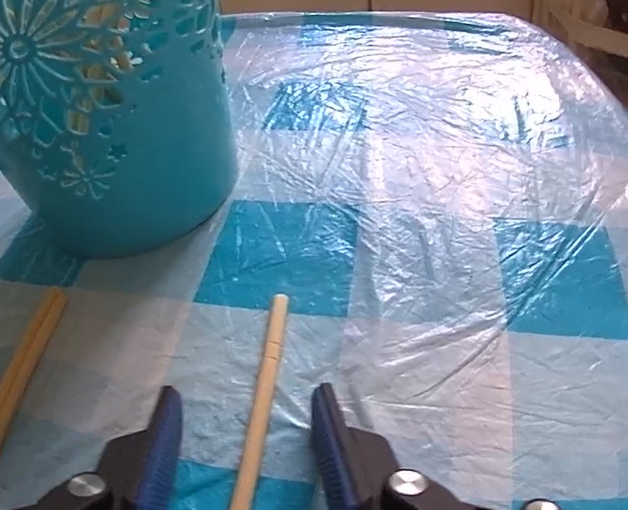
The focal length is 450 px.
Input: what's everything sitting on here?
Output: A checked, plastic-covered table
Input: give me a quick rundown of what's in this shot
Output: A gripper's two jaws are either side of a thin wooden stick on a blue and white checked cover, with more sticks at the left and a teal cut-out container behind.
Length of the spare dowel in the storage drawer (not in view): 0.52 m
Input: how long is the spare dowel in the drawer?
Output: The spare dowel is 0.52 m long.
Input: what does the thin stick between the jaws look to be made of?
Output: Wood, possibly bamboo
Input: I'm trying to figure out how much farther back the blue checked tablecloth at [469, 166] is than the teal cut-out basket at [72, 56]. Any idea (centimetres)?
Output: 9.2
